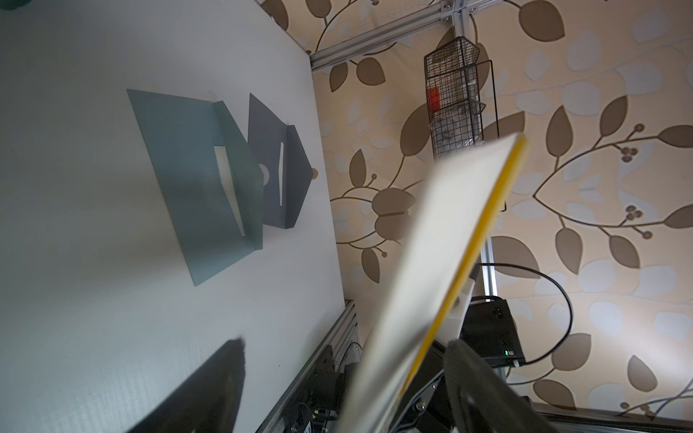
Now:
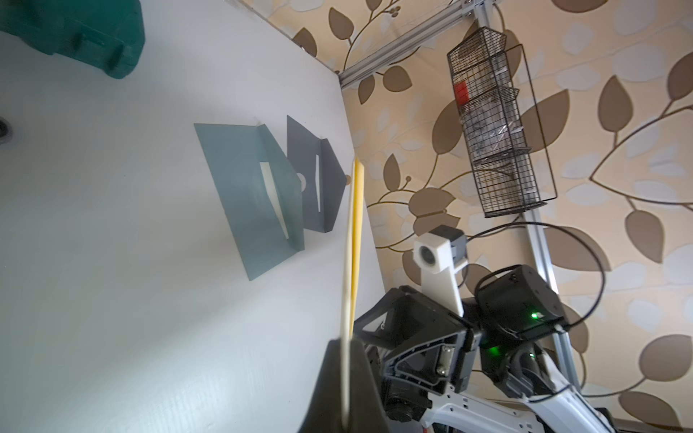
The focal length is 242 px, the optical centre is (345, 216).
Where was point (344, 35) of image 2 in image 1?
[320, 13]
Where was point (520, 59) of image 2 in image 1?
[488, 74]
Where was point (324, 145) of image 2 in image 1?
[290, 133]
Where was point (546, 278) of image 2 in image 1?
[489, 282]
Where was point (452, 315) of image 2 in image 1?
moved
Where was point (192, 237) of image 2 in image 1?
[120, 235]
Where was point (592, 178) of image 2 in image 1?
[535, 195]
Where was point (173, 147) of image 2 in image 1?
[95, 117]
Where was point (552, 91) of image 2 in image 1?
[511, 111]
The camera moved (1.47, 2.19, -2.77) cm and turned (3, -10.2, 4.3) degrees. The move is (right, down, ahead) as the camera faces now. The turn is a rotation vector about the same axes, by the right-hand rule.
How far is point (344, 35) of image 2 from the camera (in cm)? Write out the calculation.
Match in image 1: (320, 13)
Lens distortion: small, but non-square pixels can throw off triangulation
Depth by eye ≈ 63.5 cm
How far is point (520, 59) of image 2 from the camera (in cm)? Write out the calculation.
Match in image 1: (488, 74)
Lens distortion: small, but non-square pixels can throw off triangulation
Depth by eye ≈ 58.0 cm
